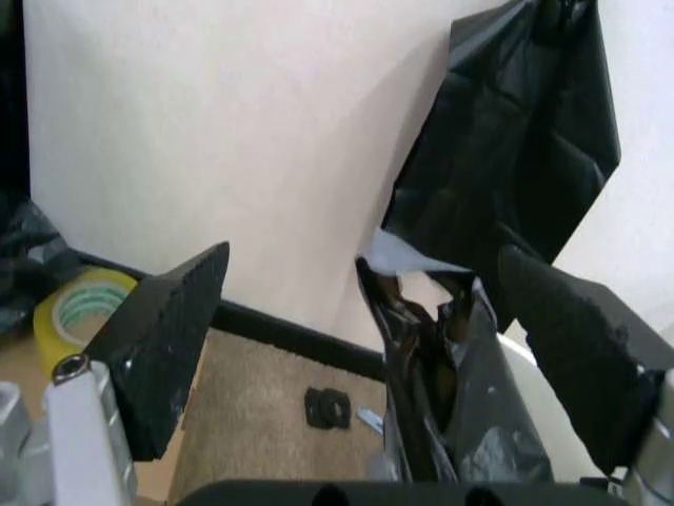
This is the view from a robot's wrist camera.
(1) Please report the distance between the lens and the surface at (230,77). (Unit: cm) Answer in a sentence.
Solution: Looking through the camera, the surface at (230,77) is about 44.4 centimeters away.
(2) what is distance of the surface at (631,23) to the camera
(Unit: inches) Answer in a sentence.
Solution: The range from the camera to the surface at (631,23) is 17.8 inches.
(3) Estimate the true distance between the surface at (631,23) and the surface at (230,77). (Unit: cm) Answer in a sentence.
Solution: The actual distance between the surface at (631,23) and the surface at (230,77) is close to 53.3 centimeters.
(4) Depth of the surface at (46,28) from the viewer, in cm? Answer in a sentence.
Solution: Looking through the camera, the surface at (46,28) is about 40.5 centimeters away.
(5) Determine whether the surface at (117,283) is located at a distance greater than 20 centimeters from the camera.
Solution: yep
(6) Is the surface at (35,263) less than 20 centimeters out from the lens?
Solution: nope
